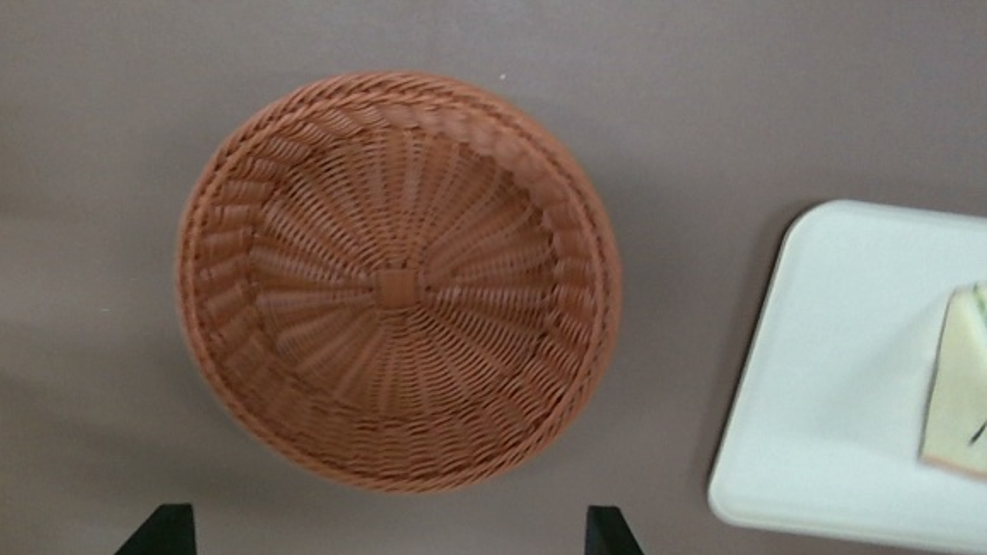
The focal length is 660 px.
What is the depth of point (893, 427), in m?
0.509
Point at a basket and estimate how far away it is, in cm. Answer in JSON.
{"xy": [400, 289], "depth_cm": 47.8}
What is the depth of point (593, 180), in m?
0.457
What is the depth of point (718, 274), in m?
0.476
